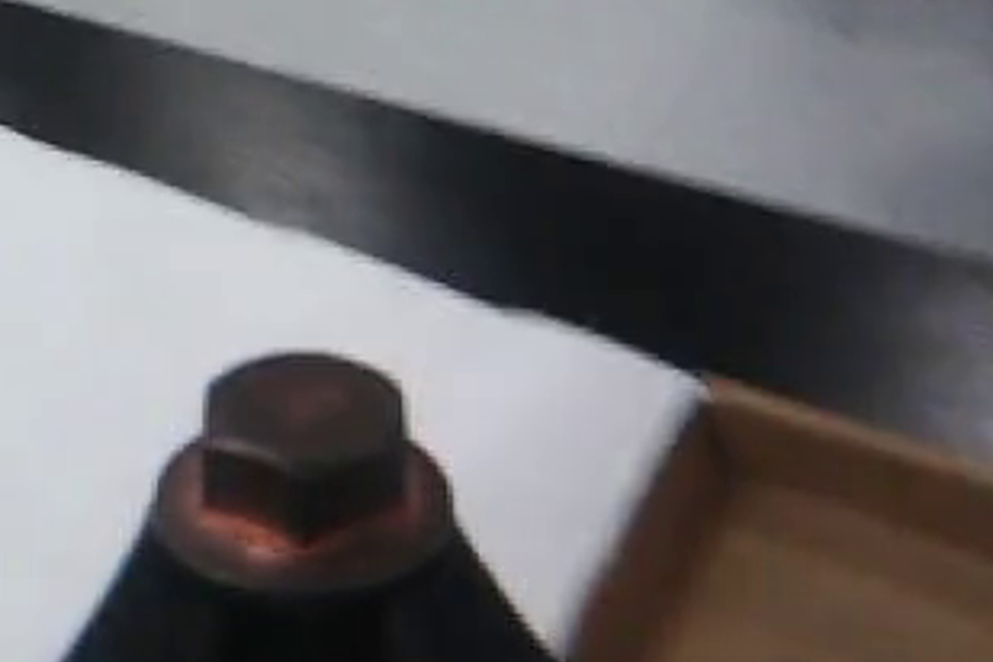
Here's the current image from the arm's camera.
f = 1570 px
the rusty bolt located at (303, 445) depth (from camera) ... 9.6 centimeters
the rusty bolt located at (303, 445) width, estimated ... 1.3 centimeters
